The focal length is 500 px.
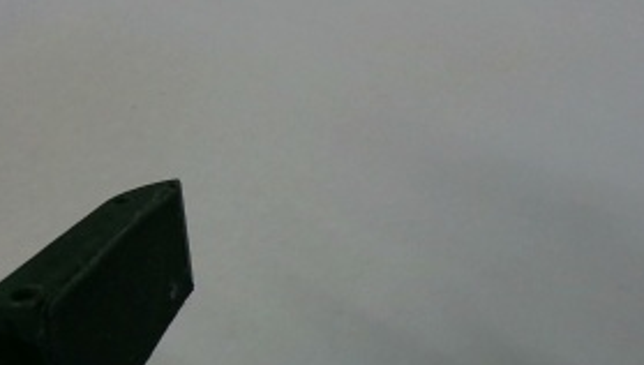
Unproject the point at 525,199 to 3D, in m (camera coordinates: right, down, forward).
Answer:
(0.066, 0.006, 0.157)

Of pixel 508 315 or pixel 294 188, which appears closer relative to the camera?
pixel 508 315

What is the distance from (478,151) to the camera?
17.4 centimetres

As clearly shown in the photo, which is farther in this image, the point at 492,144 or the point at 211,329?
the point at 492,144

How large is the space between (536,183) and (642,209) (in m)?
0.033

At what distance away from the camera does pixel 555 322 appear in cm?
13.0

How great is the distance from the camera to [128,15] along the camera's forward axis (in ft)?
0.881

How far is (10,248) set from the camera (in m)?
0.174

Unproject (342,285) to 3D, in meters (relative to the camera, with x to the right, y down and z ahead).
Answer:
(0.006, 0.030, 0.147)

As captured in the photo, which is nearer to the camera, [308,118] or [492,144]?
[492,144]

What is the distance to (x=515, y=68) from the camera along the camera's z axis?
202 millimetres

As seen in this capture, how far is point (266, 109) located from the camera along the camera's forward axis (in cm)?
20.4

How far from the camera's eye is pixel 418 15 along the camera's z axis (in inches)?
9.34

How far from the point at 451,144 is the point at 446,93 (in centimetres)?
2.9

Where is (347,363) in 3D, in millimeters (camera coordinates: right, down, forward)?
(7, 47, 132)

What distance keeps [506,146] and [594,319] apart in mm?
68

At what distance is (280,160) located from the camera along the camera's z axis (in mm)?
184

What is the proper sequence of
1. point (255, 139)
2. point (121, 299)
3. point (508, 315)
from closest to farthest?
point (121, 299), point (508, 315), point (255, 139)

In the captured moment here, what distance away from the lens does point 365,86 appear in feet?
0.675

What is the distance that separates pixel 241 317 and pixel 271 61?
0.402 ft

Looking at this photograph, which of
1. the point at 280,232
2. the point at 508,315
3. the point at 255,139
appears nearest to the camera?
the point at 508,315

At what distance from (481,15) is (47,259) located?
0.708ft

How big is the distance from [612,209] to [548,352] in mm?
55
